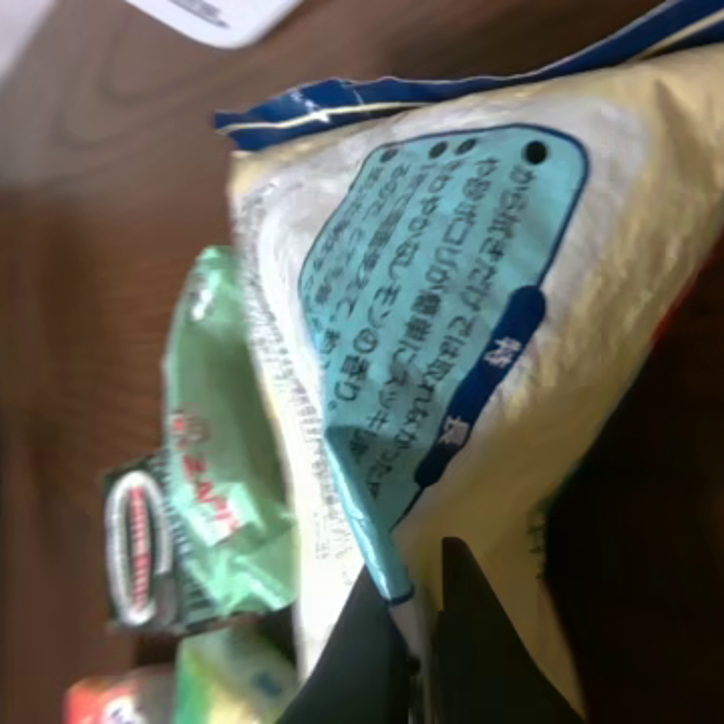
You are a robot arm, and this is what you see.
Operator question: is the packet at pixel <481, 218> on the right of the gripper?
Yep
For pointing straight at the packet at pixel <481, 218>, is the needed shift up or down in the camera frame?
up
What's the z-distance of the packet at pixel <481, 218> from the camera, in mm? Roughly is fine. Leave out the unit.
99
